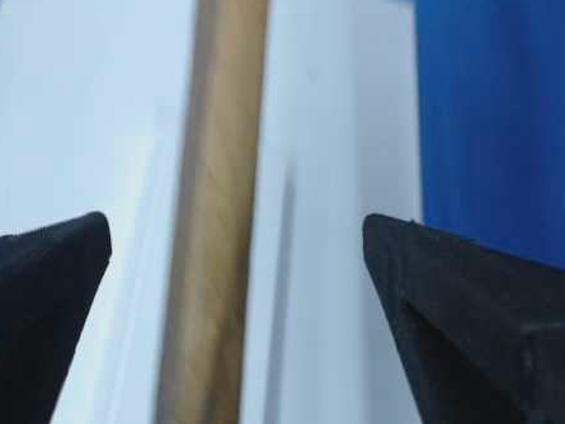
Operator: How much farther from the viewer is the spot at pixel [516, 116] than the spot at pixel [31, 15] (inches)? Tell me briefly.
Robot: 4.2 in.
Operator: Could you work out the distance between the spot at pixel [38, 367] and the spot at pixel [305, 368] (inches)? Tell me briefly.
Robot: Best guess: 8.9 in.
Operator: What's the z-distance of the spot at pixel [15, 51] from the camera (inches)? Answer in a sentence.
Robot: It's roughly 14.0 in from the lens.
Operator: How far apart are the spot at pixel [257, 316] and the spot at pixel [145, 201] in real space, point to point (inches)? Tell me briefly.
Robot: About 2.7 in, straight-line.
Operator: What's the z-distance of the spot at pixel [305, 368] from the camera (inches)? Tell me briefly.
Robot: 13.5 in, roughly.
